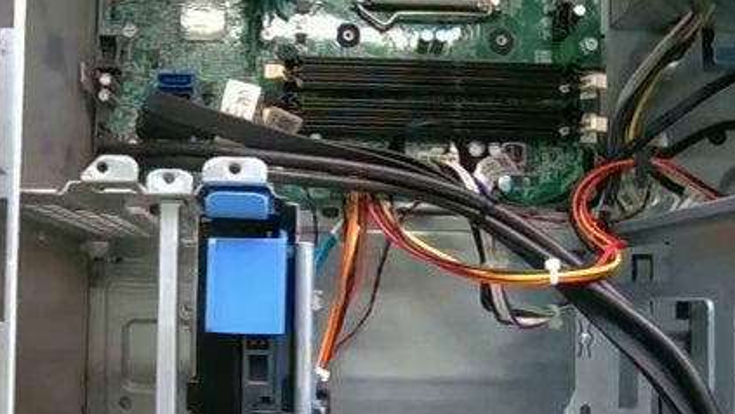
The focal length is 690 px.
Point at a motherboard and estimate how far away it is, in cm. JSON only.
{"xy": [391, 2], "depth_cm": 32.9}
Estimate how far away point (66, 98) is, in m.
0.284
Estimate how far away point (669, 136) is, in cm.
34.4
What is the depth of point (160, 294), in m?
0.190
